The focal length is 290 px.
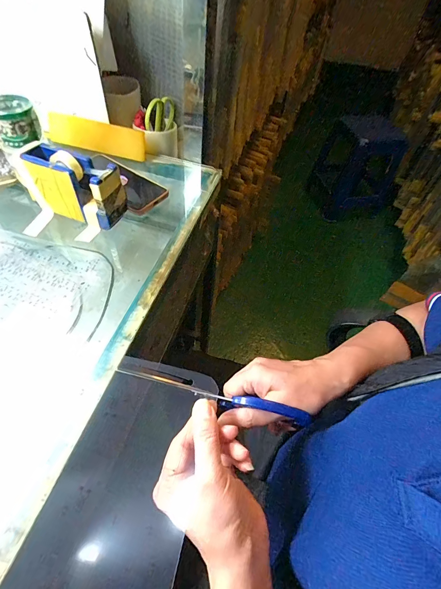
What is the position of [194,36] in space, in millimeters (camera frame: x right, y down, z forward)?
(-38, -372, 422)

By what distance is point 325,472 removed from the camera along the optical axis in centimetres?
26.2

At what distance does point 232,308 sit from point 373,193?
0.970 metres

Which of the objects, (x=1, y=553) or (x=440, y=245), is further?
(x=440, y=245)

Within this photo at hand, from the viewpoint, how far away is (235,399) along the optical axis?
273 millimetres

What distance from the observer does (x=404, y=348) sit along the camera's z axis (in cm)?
32.7

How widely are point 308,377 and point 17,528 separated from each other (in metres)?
0.268

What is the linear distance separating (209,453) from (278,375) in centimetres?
9.8

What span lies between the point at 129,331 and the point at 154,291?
0.064 meters

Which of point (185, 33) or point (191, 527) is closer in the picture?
point (191, 527)

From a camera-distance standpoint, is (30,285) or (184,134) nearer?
(30,285)

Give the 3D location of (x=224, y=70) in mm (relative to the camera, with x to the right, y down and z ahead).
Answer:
(8, -399, 521)

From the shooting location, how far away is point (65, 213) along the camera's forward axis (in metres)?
0.427

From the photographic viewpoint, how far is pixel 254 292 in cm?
129.8

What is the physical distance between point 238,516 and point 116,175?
15.53 inches

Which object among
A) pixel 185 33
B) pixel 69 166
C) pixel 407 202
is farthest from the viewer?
pixel 407 202

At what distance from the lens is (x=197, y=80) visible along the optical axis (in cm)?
45.8

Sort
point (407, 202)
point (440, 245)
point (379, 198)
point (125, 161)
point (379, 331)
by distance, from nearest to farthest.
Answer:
1. point (379, 331)
2. point (125, 161)
3. point (440, 245)
4. point (407, 202)
5. point (379, 198)

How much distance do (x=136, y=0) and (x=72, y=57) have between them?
149mm

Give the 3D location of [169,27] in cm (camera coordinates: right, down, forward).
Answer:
(-8.6, -45.1, 49.4)

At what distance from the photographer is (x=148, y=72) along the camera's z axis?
568 millimetres

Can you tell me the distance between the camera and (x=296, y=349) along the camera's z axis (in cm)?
131.1

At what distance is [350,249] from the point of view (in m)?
1.357
